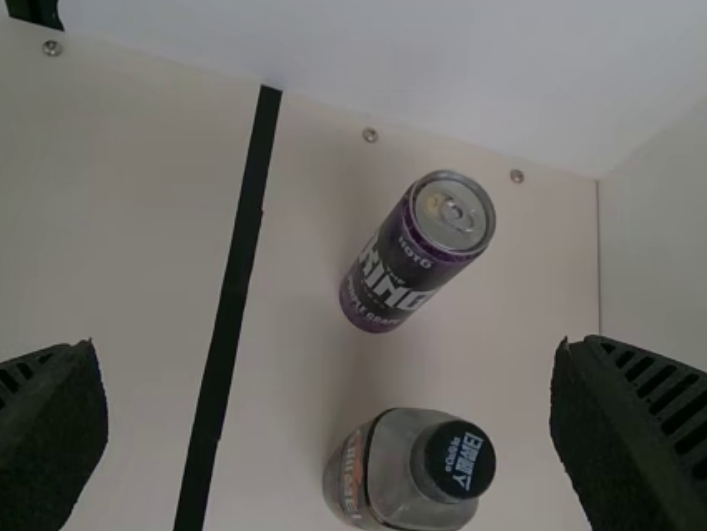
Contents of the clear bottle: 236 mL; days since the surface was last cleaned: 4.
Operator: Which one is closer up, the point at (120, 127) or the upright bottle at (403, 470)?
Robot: the upright bottle at (403, 470)
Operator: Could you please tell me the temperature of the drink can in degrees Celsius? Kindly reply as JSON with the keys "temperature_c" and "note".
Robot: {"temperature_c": null, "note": "The can's temperature can't be told from a photo."}
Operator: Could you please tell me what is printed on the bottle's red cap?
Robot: The cap is black, with white printing.
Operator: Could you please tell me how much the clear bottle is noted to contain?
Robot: The clear bottle is noted to contain 236 mL.
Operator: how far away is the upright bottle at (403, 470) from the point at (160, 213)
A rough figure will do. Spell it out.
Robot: eleven inches
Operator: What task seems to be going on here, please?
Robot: Possibly picking up a drink container.
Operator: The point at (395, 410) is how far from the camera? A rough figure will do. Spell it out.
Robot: fourteen inches
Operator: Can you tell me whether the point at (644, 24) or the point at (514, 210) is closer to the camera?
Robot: the point at (644, 24)
